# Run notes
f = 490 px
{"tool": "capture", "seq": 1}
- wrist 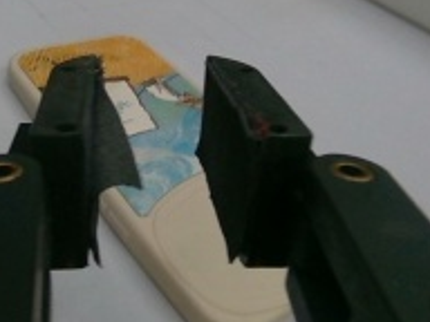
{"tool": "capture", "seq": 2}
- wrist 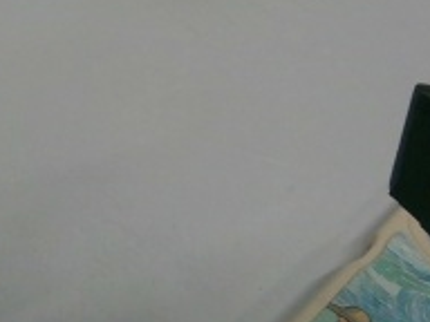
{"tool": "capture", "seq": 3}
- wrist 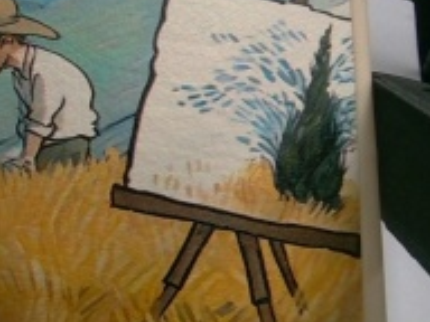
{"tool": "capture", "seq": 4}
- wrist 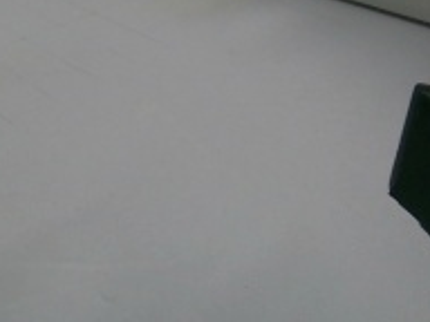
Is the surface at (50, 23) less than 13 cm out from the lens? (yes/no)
no

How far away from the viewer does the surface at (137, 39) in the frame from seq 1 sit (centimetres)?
roughly 26.4 cm

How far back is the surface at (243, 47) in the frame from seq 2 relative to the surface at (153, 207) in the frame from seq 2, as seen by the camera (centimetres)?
roughly 9.4 cm

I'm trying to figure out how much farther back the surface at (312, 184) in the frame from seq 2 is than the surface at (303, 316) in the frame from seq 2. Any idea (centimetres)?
roughly 5.8 cm

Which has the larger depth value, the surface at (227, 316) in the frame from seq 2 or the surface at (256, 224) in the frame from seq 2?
the surface at (256, 224) in the frame from seq 2

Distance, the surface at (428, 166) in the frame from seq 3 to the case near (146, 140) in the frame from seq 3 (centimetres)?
roughly 4.4 cm

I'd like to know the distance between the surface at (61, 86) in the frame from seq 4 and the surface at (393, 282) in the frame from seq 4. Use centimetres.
roughly 18.3 cm

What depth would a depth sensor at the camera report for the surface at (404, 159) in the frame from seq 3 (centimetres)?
roughly 8.8 cm

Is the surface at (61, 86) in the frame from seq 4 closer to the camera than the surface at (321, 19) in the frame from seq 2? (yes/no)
yes

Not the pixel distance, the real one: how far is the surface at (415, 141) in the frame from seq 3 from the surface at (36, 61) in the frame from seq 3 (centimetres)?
roughly 6.4 cm

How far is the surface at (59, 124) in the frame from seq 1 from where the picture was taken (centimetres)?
roughly 8.2 cm

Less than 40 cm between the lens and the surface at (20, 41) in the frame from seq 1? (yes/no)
yes

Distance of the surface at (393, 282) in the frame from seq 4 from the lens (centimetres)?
roughly 19.0 cm

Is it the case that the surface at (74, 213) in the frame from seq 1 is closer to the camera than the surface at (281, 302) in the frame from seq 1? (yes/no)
yes

